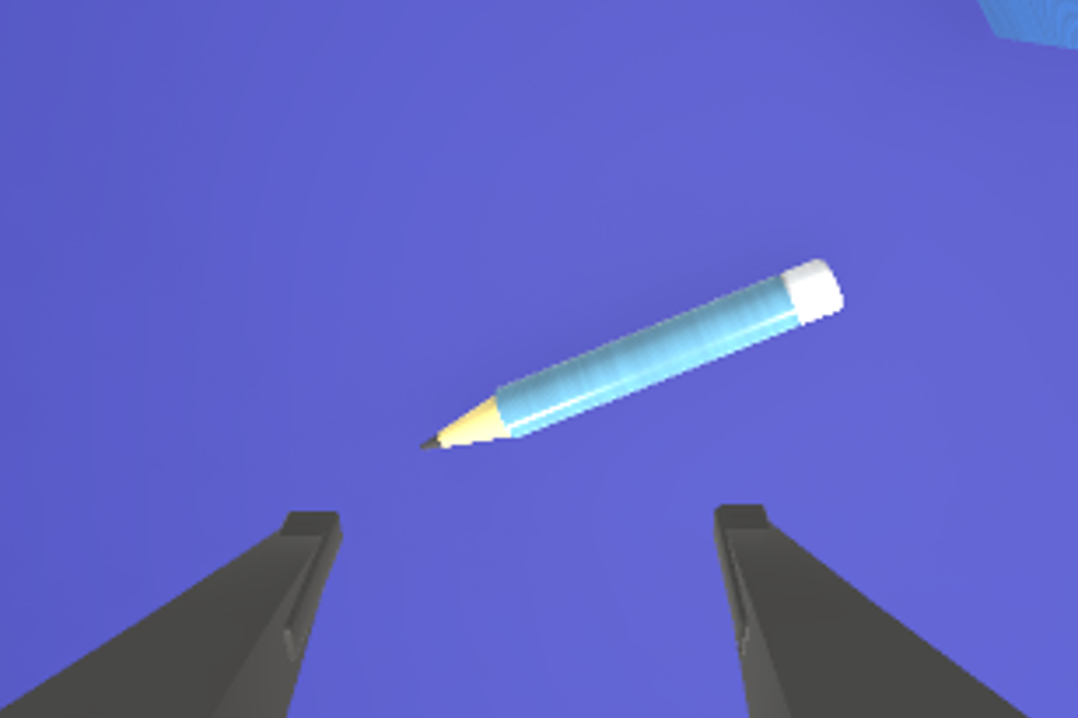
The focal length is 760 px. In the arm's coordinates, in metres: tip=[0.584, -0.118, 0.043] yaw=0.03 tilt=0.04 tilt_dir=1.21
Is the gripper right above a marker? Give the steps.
Marker: pixel (649, 355)
Where the gripper would land: (540, 347)
Error right in the image ≈ 0.028 m
Error up in the image ≈ 0.004 m
Image right, in the arm's axes = (cos(yaw), sin(yaw)) = (cos(0.03), sin(0.03)) = (1.000, 0.030)
Image up, in the arm's axes = (-sin(yaw), cos(yaw)) = (-0.030, 1.000)
Move = error right * image right + error up * image up = 0.028 * (1.000, 0.030) + 0.004 * (-0.030, 1.000) = (0.028, 0.005) m
Goal = tip + move = (0.584, -0.118) + (0.028, 0.005) = (0.612, -0.113) m
Distance to move = sqrt(0.028^2 + 0.005^2) = 0.028 m
Lined up (within 0.02 m)? 0.028 >= 0.02, so no
